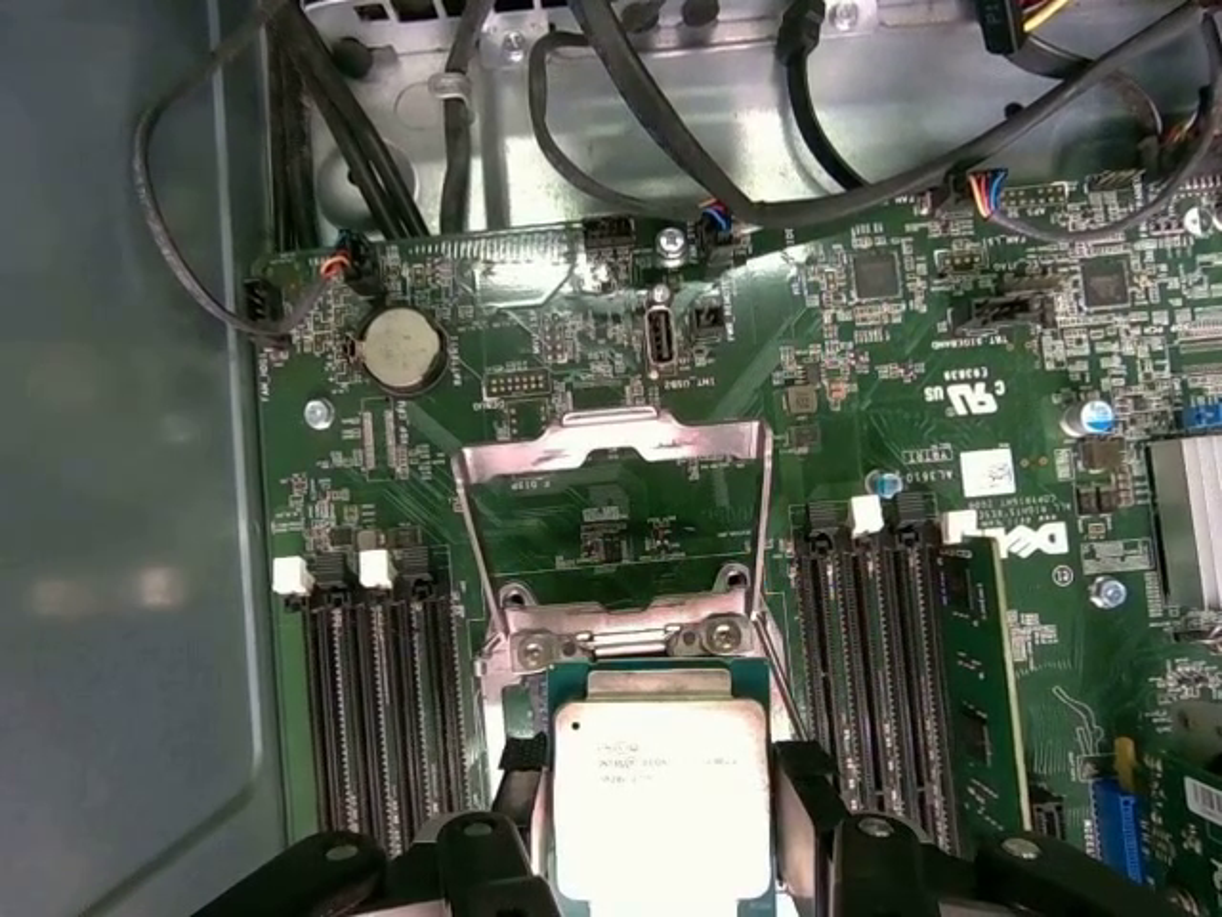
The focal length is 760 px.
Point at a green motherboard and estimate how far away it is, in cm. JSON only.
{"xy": [919, 354], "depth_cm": 19.2}
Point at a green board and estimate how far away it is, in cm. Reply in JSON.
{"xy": [846, 339], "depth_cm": 19.3}
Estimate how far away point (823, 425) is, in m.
0.19
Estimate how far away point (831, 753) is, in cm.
18.6
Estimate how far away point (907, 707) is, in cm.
18.4
